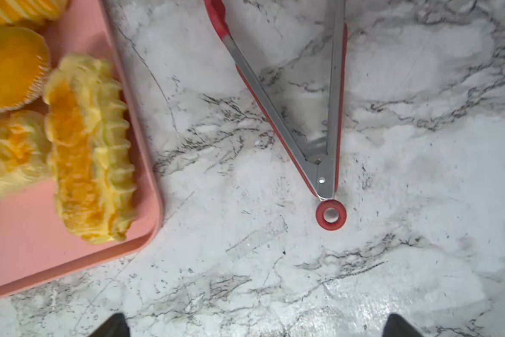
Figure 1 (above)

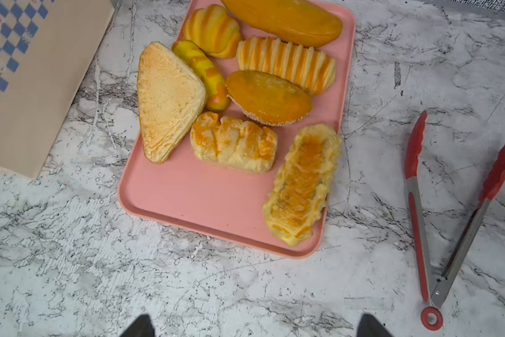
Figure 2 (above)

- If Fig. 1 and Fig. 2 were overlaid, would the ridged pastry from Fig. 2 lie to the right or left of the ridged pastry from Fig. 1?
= right
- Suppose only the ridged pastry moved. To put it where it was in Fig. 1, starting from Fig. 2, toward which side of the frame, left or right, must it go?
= left
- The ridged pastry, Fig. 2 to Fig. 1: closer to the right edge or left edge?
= left edge
